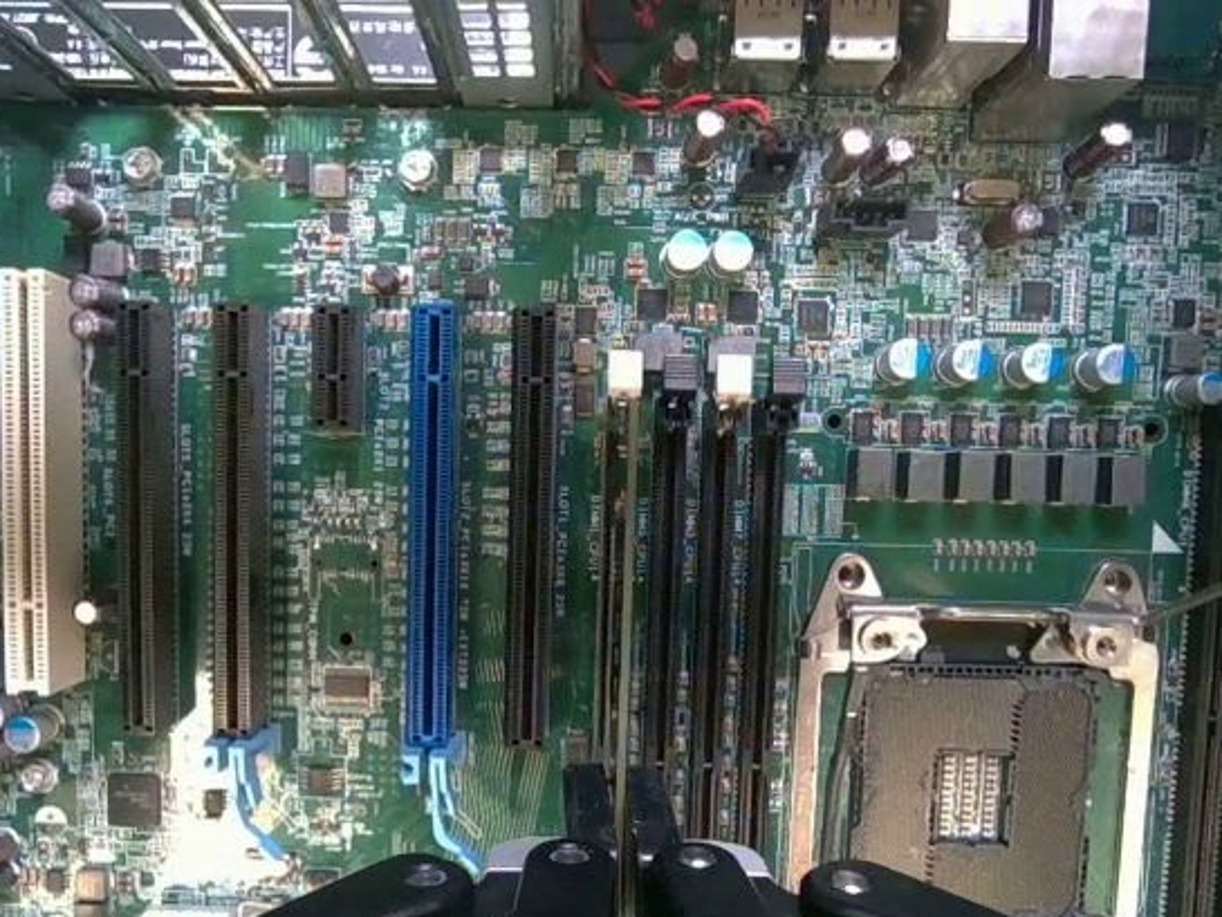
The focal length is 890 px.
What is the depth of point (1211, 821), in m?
0.186
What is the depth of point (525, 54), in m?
0.159
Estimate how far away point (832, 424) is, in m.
0.183
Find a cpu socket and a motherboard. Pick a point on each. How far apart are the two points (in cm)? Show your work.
Cpu socket: pixel (976, 785), depth: about 18.7 cm
Motherboard: pixel (364, 581), depth: about 18.8 cm
Gap in the image plane: about 13.7 cm
Depth gap = 18.8 - 18.7 = 0.1 cm
Straight-line distance = sqrt(gap in the image plane^2 + depth gap^2) = sqrt(13.7^2 + 0.1^2) = 13.7 cm
